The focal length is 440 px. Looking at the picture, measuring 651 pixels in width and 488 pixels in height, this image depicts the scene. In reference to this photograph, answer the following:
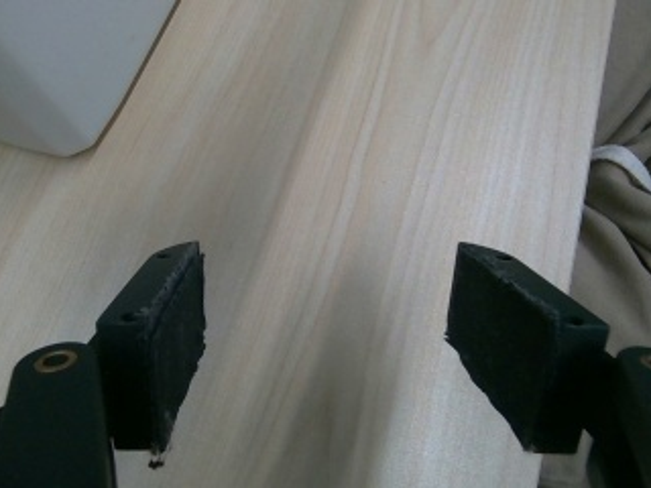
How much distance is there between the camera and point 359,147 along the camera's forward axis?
0.548 ft

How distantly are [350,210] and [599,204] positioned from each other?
7.43 inches

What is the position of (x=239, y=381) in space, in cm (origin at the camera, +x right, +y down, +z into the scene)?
(-2.8, 4.5, 14.3)

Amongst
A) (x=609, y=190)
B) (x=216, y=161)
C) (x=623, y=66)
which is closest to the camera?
(x=216, y=161)

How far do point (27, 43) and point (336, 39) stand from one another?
0.368ft

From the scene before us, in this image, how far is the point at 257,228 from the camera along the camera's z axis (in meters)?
0.16

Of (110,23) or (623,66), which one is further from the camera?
(623,66)

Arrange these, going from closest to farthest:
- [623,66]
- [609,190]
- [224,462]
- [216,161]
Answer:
[224,462]
[216,161]
[609,190]
[623,66]

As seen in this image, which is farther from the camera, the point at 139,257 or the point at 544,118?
the point at 544,118

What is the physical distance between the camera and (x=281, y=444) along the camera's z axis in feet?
0.46

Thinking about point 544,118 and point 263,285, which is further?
point 544,118

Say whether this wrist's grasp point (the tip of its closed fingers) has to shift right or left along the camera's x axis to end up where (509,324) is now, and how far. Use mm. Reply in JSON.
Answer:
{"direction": "right", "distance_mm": 33}

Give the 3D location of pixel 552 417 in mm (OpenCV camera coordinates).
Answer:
(37, 28, 75)

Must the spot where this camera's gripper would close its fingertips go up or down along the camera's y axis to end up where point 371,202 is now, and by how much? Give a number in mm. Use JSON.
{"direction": "up", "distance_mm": 23}

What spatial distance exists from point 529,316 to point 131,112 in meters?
0.15

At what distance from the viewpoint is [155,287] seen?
76 millimetres

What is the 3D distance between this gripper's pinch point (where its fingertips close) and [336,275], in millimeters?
40

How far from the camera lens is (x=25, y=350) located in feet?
0.46

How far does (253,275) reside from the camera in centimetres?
15.2

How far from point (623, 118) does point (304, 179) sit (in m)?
0.24

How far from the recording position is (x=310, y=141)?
16.6 cm

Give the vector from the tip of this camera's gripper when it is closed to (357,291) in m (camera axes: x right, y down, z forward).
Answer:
(0.010, 0.009, 0.039)

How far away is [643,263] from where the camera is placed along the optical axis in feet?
0.83

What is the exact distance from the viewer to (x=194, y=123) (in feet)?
0.54

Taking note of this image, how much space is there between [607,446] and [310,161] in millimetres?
124

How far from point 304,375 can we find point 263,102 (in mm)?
102

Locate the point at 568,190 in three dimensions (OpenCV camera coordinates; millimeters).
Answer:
(89, -20, 169)
